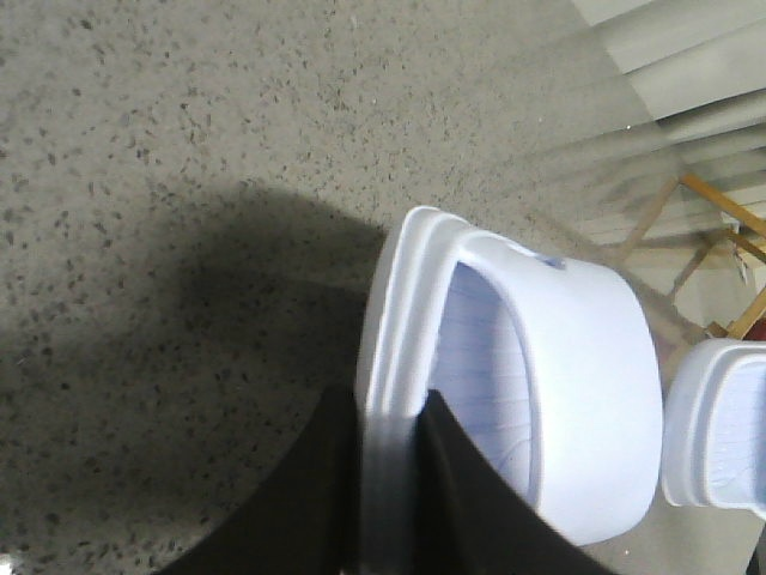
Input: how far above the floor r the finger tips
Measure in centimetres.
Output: 7.0
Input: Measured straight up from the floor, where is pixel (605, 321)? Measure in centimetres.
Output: 9.6
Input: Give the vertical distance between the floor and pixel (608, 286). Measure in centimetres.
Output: 9.5
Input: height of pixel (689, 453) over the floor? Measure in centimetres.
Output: 7.6
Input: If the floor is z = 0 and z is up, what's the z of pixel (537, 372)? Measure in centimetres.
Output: 8.9
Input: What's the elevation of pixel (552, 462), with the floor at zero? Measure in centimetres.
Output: 8.8
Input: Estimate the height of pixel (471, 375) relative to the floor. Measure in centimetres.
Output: 6.4
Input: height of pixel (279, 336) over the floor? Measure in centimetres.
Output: 0.0
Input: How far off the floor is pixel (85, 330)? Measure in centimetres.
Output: 0.0
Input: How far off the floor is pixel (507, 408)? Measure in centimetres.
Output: 7.0
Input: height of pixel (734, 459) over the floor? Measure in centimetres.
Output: 9.4
